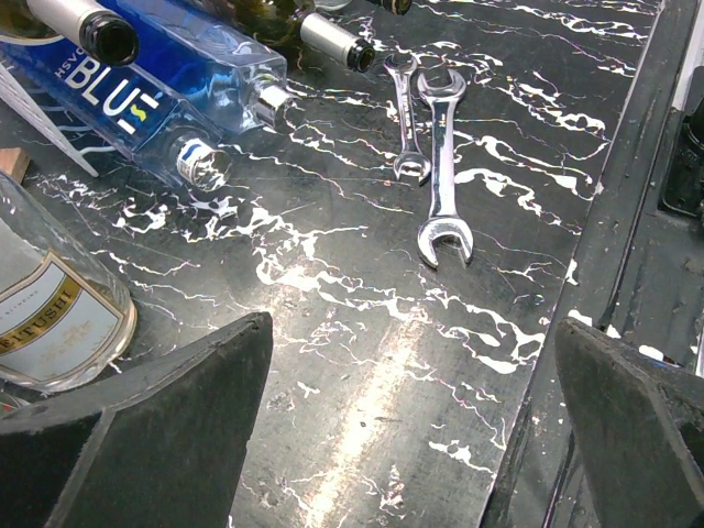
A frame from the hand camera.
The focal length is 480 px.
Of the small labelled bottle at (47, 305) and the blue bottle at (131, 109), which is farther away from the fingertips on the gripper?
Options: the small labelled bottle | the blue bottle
the blue bottle
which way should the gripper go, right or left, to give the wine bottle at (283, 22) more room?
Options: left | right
right
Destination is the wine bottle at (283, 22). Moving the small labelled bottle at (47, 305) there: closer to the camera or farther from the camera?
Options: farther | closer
farther
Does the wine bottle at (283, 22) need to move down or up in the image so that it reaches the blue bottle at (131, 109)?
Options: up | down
down
